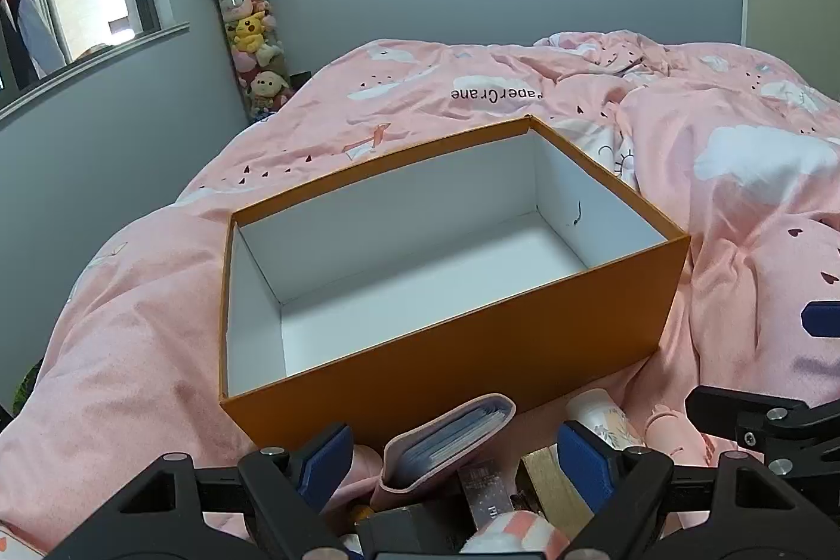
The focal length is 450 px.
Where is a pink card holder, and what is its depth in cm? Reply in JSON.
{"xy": [450, 445], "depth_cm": 21.9}
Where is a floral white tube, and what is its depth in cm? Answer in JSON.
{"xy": [605, 418], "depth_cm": 27.7}
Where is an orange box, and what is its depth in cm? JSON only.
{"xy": [456, 356], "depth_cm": 24.4}
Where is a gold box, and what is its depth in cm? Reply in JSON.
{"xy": [554, 487], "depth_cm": 23.1}
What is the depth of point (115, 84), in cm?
110.9
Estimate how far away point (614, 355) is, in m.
0.307
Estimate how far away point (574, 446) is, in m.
0.126
